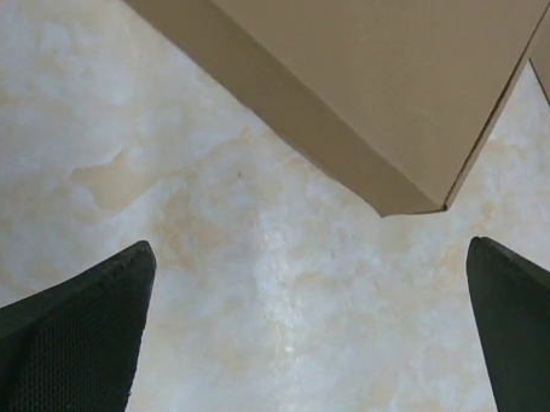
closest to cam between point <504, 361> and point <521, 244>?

point <504, 361>

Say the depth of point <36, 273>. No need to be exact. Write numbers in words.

two hundred sixty-three millimetres

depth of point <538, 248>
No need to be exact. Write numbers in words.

three hundred ninety-seven millimetres

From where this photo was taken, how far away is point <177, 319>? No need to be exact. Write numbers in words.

two hundred eighty-eight millimetres

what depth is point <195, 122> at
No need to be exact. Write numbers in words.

two hundred ninety-nine millimetres

